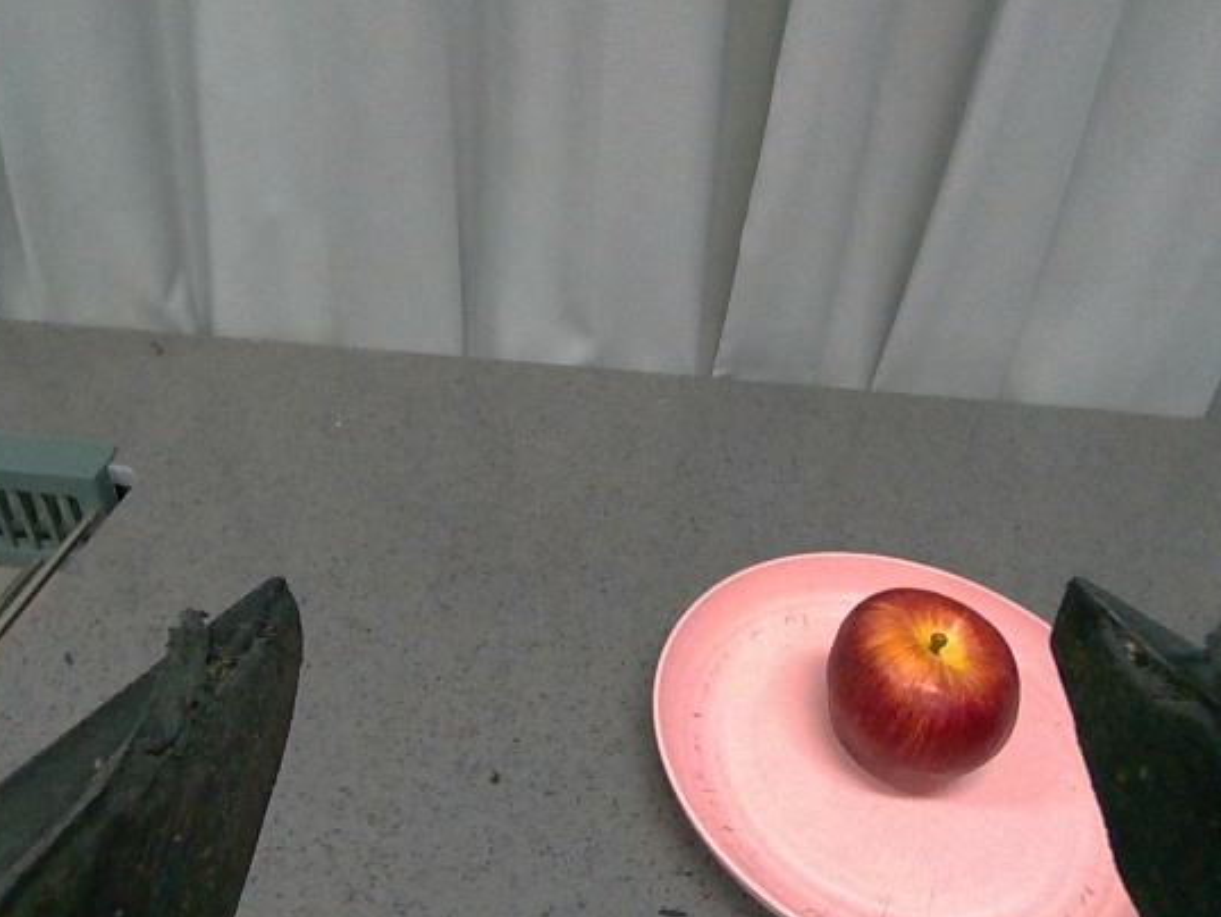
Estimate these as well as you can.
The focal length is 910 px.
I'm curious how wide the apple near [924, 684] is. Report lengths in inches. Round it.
3 in
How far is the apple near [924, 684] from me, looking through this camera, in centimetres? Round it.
37 cm
